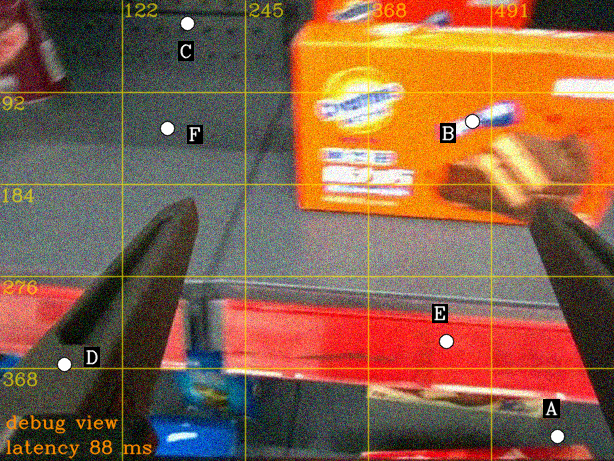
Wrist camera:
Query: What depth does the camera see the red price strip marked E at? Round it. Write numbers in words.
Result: Twenty-two centimetres
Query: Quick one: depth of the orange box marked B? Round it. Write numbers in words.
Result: Twenty-four centimetres
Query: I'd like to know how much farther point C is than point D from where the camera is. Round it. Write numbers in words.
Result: Thirty-eight centimetres
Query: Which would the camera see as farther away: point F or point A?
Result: Point A
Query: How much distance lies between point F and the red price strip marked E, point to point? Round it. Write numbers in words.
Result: Twenty-eight centimetres
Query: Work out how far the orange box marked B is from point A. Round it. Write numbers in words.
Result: Fifty-five centimetres
